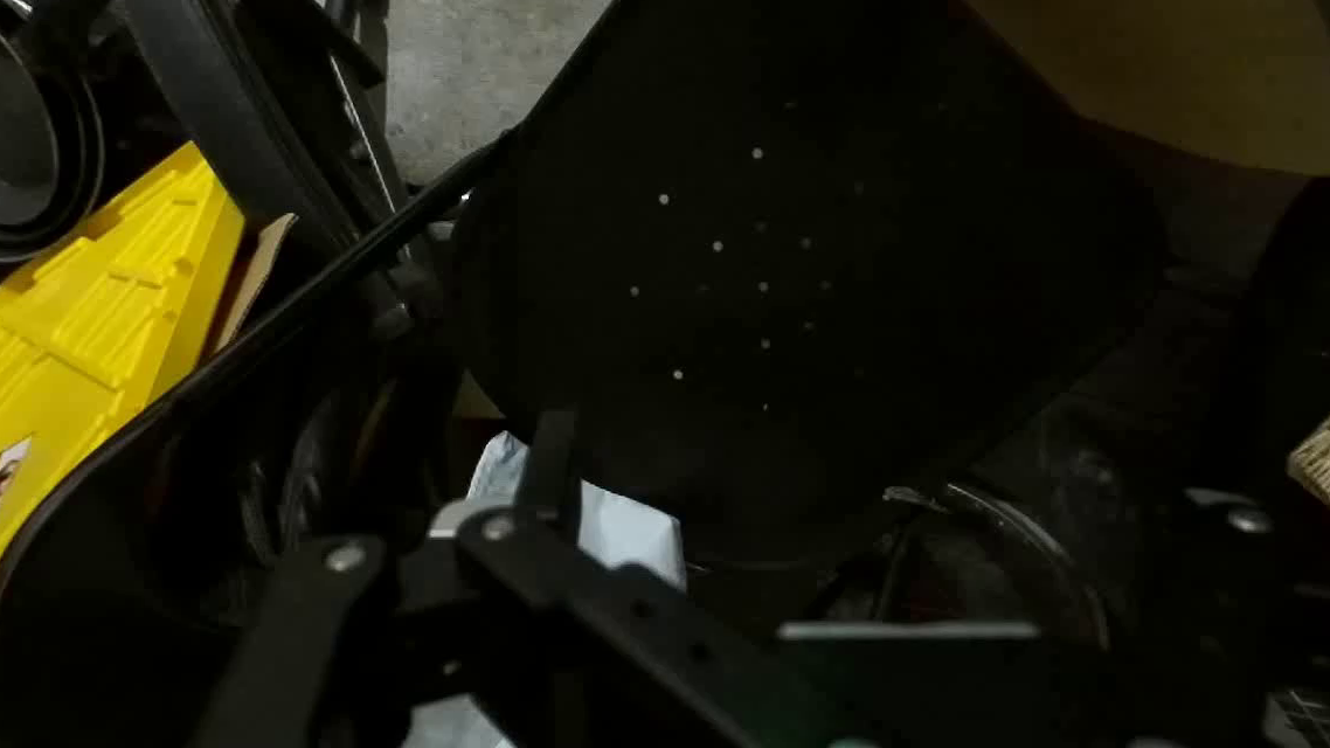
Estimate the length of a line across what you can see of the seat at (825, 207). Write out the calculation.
Real size ≈ 39.7 cm
Edges: (588, 453), (990, 37)
Size in pixels = √((990 - 588)² + (453 - 37)²) = 578 px
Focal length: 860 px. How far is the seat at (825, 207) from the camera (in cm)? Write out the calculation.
Depth = focal length × real size / size in pixels = 860 × 39.7 / 578 = 59.1 cm
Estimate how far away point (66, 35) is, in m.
0.931
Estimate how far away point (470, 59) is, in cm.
141.3
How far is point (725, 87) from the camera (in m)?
0.557
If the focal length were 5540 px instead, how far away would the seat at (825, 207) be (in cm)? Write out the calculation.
Depth = focal length × real size / size in pixels = 5540 × 39.7 / 578 = 380.5 cm
